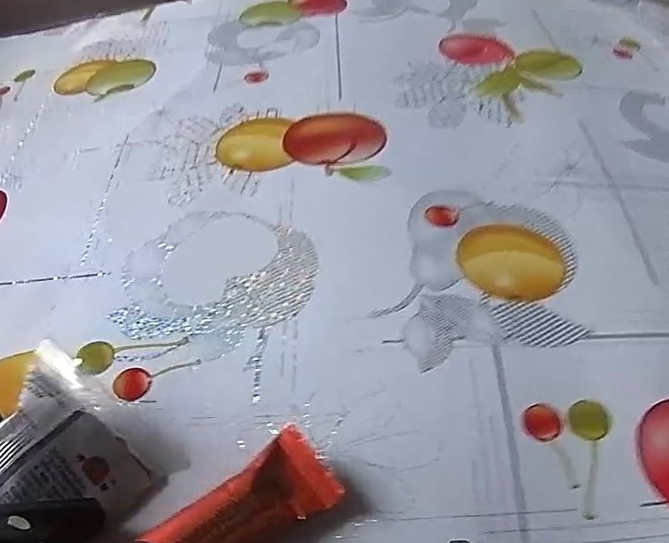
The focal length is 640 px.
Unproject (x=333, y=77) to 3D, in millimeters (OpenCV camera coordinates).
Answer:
(0, -136, 440)

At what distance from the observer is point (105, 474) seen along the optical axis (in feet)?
0.709

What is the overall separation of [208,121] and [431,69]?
15.7cm

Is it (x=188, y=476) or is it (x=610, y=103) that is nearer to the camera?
(x=188, y=476)

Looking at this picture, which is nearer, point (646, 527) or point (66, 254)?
point (646, 527)

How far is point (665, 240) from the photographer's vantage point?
1.037ft

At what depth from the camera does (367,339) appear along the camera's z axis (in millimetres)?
277

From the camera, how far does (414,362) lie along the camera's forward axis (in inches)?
10.54

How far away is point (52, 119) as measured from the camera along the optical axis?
43.6 cm

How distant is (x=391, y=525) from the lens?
0.713 ft

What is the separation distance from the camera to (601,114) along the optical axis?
0.402 meters

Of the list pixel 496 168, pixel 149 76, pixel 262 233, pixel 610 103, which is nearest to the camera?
pixel 262 233

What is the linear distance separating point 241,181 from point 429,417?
0.590ft

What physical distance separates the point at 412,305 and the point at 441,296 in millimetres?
14

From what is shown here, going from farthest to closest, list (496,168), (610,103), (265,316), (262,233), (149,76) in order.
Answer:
(149,76) > (610,103) > (496,168) > (262,233) > (265,316)

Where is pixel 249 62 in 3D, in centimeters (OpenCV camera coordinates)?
(-6.0, -15.7, 46.5)

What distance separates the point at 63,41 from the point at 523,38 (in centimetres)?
39.6

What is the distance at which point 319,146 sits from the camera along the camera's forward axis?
38.1 cm

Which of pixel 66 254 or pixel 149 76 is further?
pixel 149 76

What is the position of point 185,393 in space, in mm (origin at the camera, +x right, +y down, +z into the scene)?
(-62, 50, 263)

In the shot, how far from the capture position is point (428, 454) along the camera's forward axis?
0.237 metres

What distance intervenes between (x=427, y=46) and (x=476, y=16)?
7.9cm

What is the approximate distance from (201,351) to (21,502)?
105 mm
